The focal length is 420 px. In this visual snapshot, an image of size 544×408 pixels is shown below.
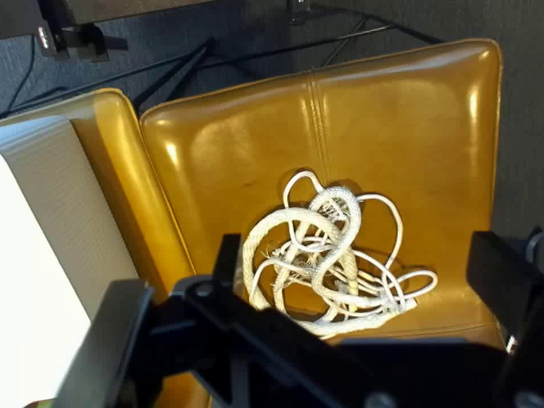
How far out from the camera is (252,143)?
544 mm

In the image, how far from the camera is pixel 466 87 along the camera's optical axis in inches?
20.00

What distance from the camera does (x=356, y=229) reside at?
1.842ft

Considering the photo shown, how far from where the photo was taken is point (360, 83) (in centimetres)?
51.1

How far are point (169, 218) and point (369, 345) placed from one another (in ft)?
1.697

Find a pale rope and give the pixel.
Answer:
(334, 256)

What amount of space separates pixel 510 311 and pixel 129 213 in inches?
20.90

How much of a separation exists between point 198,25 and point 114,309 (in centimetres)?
119.0

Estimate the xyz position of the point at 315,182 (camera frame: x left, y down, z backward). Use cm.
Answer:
(-6.0, -2.9, -56.7)

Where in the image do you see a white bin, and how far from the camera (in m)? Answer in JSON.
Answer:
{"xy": [62, 209], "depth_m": 0.488}

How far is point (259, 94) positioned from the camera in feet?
1.720

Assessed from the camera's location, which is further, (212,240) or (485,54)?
(212,240)

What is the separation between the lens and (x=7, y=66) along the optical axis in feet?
3.968

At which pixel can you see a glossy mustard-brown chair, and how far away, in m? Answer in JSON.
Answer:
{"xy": [403, 141], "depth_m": 0.542}

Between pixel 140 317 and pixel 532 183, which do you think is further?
pixel 532 183

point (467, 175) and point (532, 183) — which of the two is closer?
point (467, 175)

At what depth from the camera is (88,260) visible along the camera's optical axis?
0.517 metres

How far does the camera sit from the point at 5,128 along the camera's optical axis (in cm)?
47.8

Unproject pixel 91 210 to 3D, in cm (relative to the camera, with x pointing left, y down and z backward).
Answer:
(23.3, 0.8, -54.4)

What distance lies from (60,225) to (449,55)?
0.498 m
